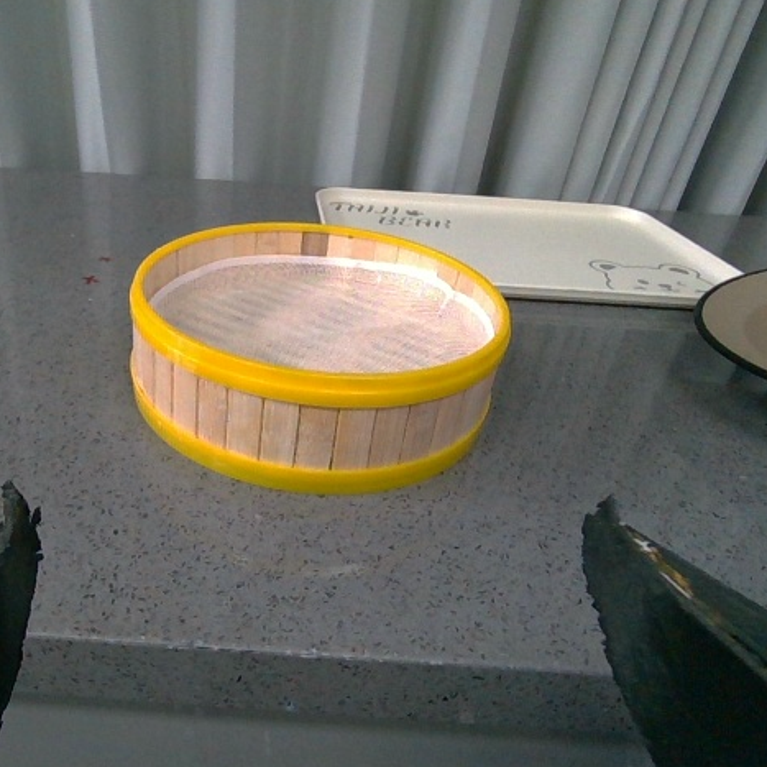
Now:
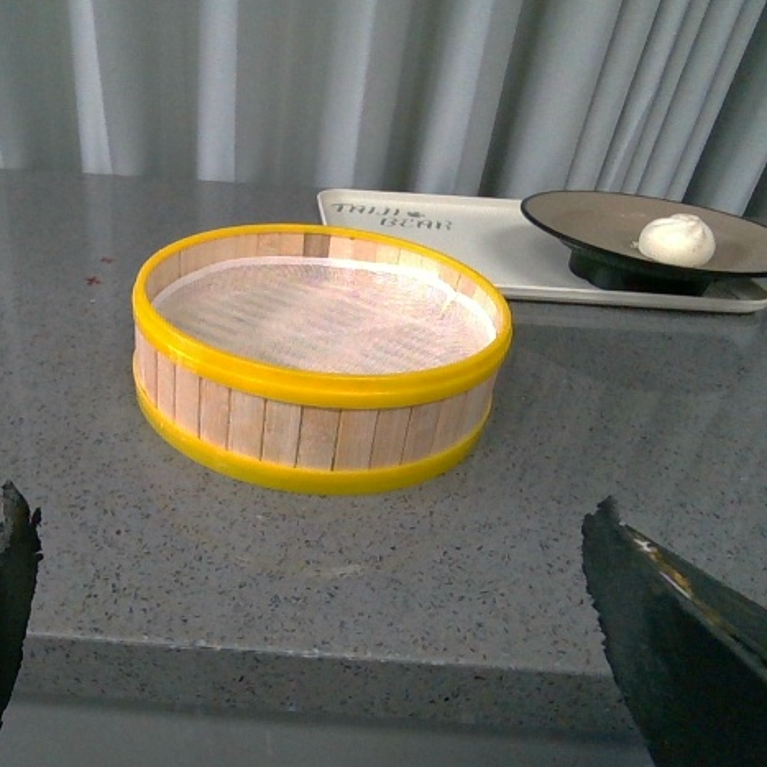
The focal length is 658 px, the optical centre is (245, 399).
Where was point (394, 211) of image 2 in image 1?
[393, 209]
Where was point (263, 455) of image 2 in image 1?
[261, 454]
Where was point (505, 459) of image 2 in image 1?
[503, 457]
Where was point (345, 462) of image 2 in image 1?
[343, 461]
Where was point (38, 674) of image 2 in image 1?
[35, 674]
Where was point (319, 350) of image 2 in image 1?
[317, 349]
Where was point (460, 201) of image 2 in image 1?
[459, 199]
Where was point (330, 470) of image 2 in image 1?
[328, 469]
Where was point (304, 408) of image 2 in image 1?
[302, 407]
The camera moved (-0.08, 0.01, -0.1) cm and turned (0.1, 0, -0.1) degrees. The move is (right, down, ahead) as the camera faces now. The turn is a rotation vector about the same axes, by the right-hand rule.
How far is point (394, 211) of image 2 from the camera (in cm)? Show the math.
Same point in image 1: (393, 209)
Lens distortion: small
Without the rotation = (393, 209) rotated by (-0.1, 0, 0.1) degrees = (393, 211)
Parallax in x = 393 - 394 = -1 px, too small to triangulate
Estimated depth: about 76.5 cm
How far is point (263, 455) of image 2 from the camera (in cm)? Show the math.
Same point in image 1: (261, 454)
Lens distortion: small
Without the rotation = (261, 454) rotated by (-0.1, 0, 0.1) degrees = (261, 455)
Parallax in x = 261 - 263 = -2 px, too small to triangulate
Estimated depth: about 31.8 cm
